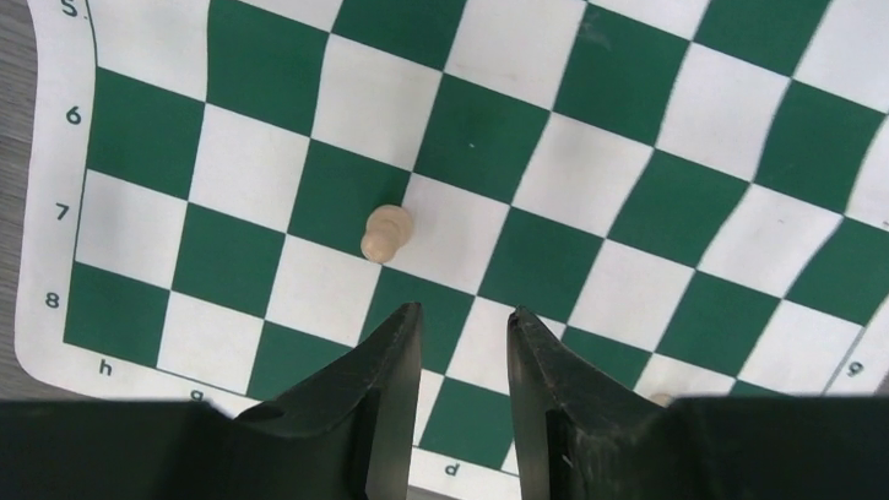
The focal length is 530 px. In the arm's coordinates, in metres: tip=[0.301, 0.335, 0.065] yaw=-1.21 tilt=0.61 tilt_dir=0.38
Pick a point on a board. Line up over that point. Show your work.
Board: at (675, 139)
Spot straight below the gripper: (465, 263)
Offset right in the picture ≈ 0.072 m
Offset up in the picture ≈ 0.046 m
Picture right, in the arm's axes = (cos(yaw), sin(yaw)) = (cos(-1.21), sin(-1.21)) = (0.353, -0.936)
Picture up, in the arm's axes = (-sin(yaw), cos(yaw)) = (0.936, 0.353)
Move = offset right × picture right + offset up × picture up = 0.072 × (0.353, -0.936) + 0.046 × (0.936, 0.353) = (0.068, -0.051) m
Goal = tip + move = (0.301, 0.335) + (0.068, -0.051) = (0.369, 0.284) m
Distance to move = √(0.068² + (-0.051)²) = 0.085 m
Lined up before moving (within 0.02 m)? 0.085 ≥ 0.02, so no
